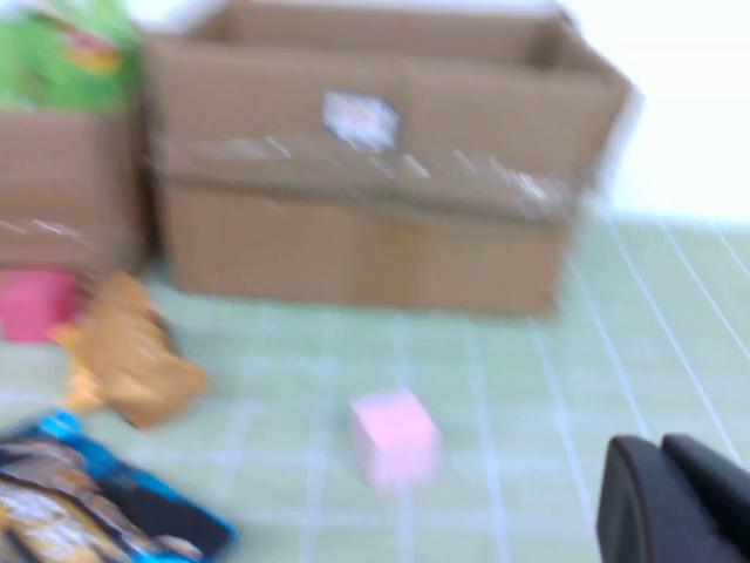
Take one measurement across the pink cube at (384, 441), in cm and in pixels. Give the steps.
True size ≈ 4.6 cm
Edge pixels: (355, 450), (435, 426)
Size in the image = √((435 − 355)² + (450 − 426)²) = 84 px
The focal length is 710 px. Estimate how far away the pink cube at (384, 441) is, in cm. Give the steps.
Depth = focal length × true size / size in the image = 710 × 4.6 / 84 = 38.9 cm
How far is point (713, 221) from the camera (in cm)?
71.1
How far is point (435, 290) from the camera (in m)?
0.517
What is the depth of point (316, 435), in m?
0.414
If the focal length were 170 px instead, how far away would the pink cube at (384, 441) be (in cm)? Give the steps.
Depth = focal length × true size / size in the image = 170 × 4.6 / 84 = 9.3 cm
